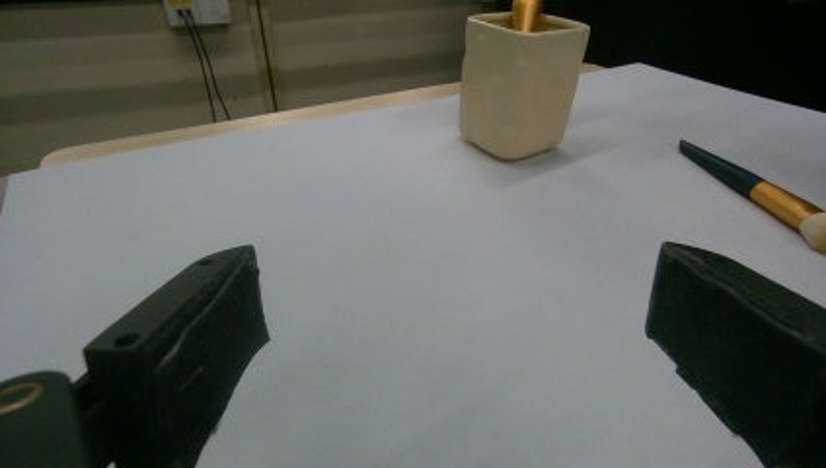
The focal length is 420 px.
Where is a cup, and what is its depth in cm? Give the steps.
Position in the image: (523, 82)
Opposite edges: (463, 75), (575, 85)
Apparent size = sqrt((575 - 463)^2 + (85 - 75)^2) = 112 px
Physical size: about 9.5 cm
Distance from the camera = focal length * physical size / apparent size = 420 * 9.5 / 112 = 35.6 cm
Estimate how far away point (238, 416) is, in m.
0.181
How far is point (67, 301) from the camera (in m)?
0.232
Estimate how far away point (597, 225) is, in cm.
30.3
